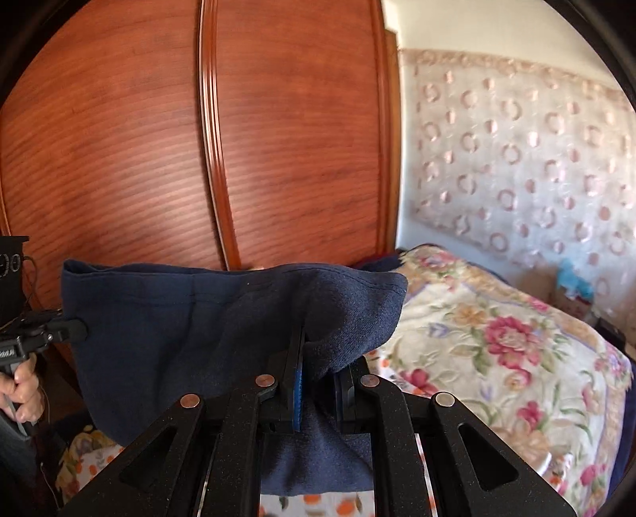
Of the spot at pixel <310, 183> and the spot at pixel <287, 148>, the lower depth value goes to the spot at pixel <287, 148>.
The camera is separated from the spot at pixel <144, 294> by 5.9 inches.
Of the spot at pixel <348, 189> and the spot at pixel <245, 117>, the one in front from the camera's view is the spot at pixel <245, 117>.
Measured from the camera, the spot at pixel <139, 246> is 22.4 inches away.
